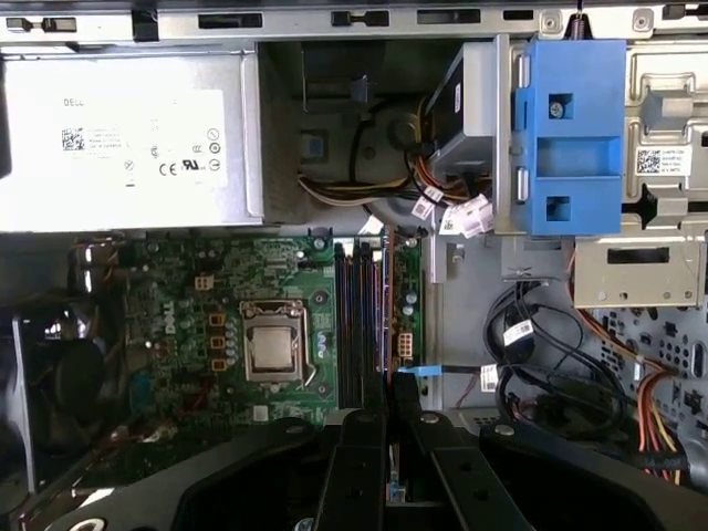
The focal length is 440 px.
Which is farther away in this picture, point <197, 105> or point <155, 430>?

point <155, 430>

